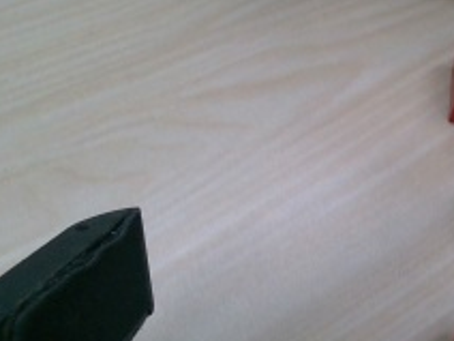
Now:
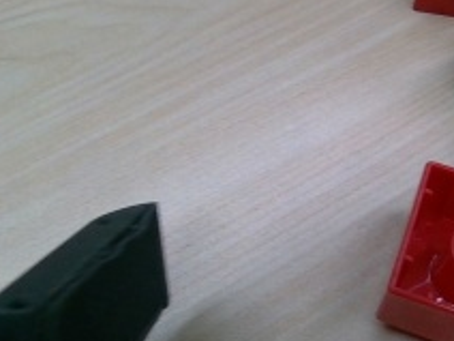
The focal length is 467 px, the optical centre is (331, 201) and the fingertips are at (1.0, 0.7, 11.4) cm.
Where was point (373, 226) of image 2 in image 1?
out of view
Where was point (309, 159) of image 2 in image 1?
[363, 279]
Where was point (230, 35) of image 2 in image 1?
[284, 152]
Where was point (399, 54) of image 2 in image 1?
[439, 169]
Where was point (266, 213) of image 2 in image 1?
[329, 334]
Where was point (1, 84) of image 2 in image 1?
[85, 206]
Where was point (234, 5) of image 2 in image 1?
[287, 120]
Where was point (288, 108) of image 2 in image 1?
[341, 227]
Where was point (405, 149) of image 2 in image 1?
[449, 268]
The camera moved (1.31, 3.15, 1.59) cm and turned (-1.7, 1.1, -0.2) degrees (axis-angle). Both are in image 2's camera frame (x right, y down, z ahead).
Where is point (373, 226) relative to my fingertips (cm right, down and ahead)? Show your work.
Same point in image 1: out of view, so can't triangulate
Depth: about 12.0 cm
Right of the camera = (x - centre x) * depth / focal length = (373 - 331) * 12.0 / 467 = 1.1 cm
Down from the camera = (y - centre y) * depth / focal length = (226 - 201) * 12.0 / 467 = 0.6 cm
From the fingertips = (right, down, depth) - fingertips = (1.1, 0.6, 12.0) - (1.0, 0.7, 11.4) = (0.1, -0.1, 0.6) cm
Between the fingers? maybe
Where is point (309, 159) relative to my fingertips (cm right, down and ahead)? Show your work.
Same point in image 1: (363, 279)
Lens distortion: small
Corrected for the turn = (363, 279) rotated by (1.7, -1.1, 0.2) degrees = (354, 265)
Parallax in y = 265 - 159 = 106 px
Pixels from centre = 265 - 201 = 64 px
Depth = (focal length * move down - pixels from centre * move ahead) / parallax = (467 * 3.15 - 64 * 1.59) / 106 = (1471.05 - 101.76) / 106 = 1369.29 / 106 = 12.9 cm
Right of the camera = (x - centre x) * depth / focal length = (309 - 331) * 12.9 / 467 = -0.6 cm
Down from the camera = (y - centre y) * depth / focal length = (159 - 201) * 12.9 / 467 = -1.2 cm
From the fingertips = (right, down, depth) - fingertips = (-0.6, -1.2, 12.9) - (1.0, 0.7, 11.4) = (-1.6, -1.9, 1.5) cm
Between the fingers? no
